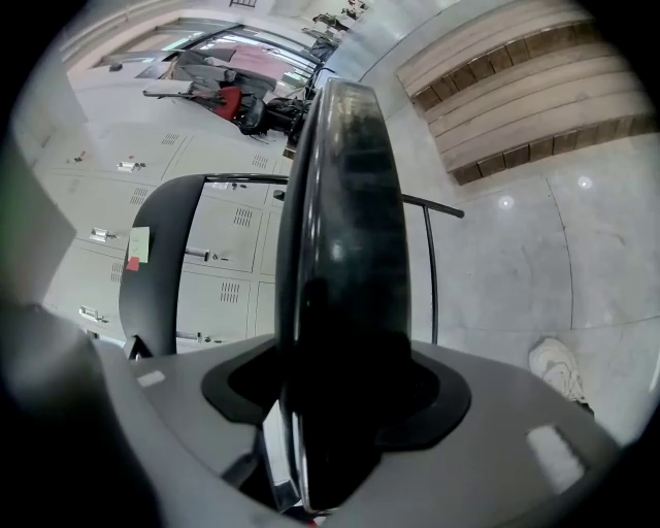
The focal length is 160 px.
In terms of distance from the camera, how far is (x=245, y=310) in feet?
1.68

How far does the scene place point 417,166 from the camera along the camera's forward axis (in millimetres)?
585

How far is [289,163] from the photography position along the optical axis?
2.262 feet

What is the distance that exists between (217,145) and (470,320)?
3.780 ft

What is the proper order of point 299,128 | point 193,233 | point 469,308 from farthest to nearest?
point 299,128
point 193,233
point 469,308

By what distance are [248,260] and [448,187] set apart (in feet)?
2.60

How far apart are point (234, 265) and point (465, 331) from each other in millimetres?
799

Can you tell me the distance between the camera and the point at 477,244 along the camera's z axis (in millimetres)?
373

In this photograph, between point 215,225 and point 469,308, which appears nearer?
point 469,308

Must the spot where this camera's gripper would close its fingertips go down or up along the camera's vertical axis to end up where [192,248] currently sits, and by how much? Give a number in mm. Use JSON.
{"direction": "up", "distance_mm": 92}

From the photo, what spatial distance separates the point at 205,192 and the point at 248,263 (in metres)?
0.33

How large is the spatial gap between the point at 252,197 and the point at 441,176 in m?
0.76

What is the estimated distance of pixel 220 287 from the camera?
0.47m

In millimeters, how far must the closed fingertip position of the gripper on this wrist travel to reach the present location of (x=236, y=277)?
531

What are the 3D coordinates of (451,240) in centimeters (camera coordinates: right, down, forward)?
(39.6, -6.2, 45.0)

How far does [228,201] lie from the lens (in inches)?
20.47

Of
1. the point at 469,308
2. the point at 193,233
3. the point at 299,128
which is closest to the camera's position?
the point at 469,308

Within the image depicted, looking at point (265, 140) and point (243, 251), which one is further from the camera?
point (265, 140)

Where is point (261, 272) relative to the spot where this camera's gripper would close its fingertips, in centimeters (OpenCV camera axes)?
(-27.0, -0.1, 45.9)

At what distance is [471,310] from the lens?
0.36 meters

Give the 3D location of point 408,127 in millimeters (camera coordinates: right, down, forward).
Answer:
(396, -694, 626)

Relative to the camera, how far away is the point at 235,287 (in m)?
0.50

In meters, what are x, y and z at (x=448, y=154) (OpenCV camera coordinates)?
(0.379, -0.348, 0.388)

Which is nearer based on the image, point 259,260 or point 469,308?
point 469,308

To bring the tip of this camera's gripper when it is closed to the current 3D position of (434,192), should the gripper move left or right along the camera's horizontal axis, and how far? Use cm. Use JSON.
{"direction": "right", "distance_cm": 39.7}

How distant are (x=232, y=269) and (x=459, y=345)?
2.632 feet

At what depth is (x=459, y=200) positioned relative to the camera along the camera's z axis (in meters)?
0.43
